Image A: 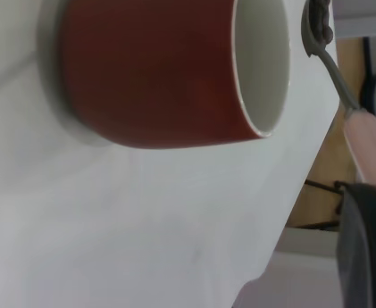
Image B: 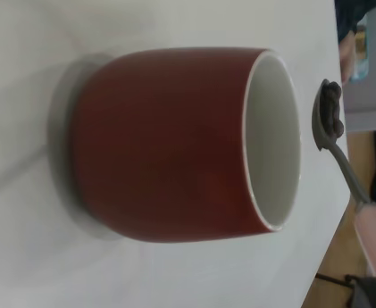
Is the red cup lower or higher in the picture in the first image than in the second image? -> higher
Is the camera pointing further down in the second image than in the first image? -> no
